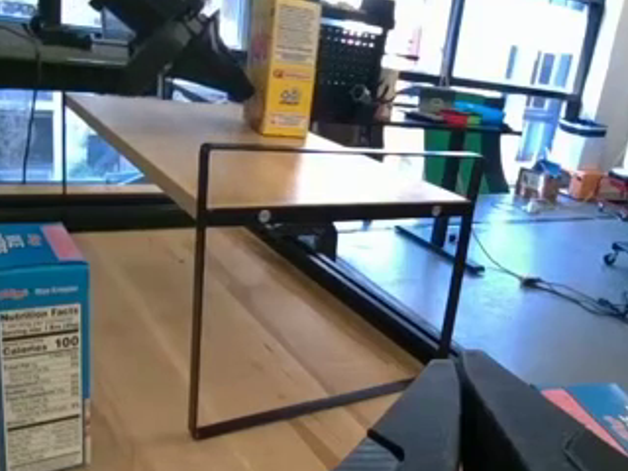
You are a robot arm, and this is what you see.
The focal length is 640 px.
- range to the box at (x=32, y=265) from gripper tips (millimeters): 268
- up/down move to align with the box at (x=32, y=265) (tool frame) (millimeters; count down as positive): 52
